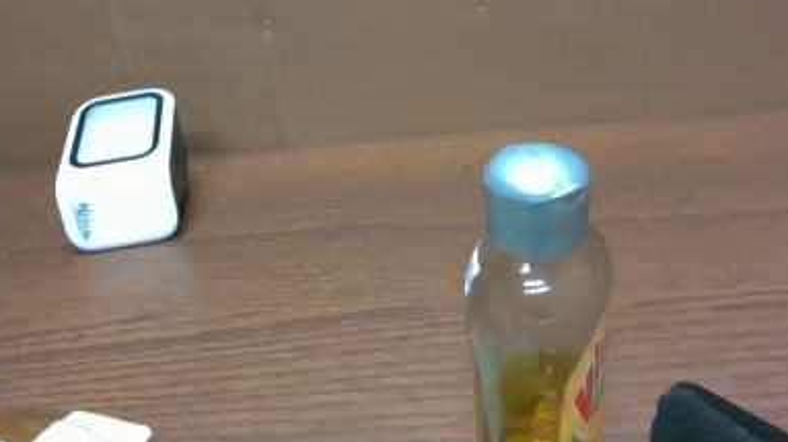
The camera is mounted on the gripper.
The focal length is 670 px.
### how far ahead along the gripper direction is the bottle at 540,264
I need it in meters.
0.096 meters

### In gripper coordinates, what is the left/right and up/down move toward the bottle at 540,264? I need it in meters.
0.060 meters to the right, then 0.036 meters down

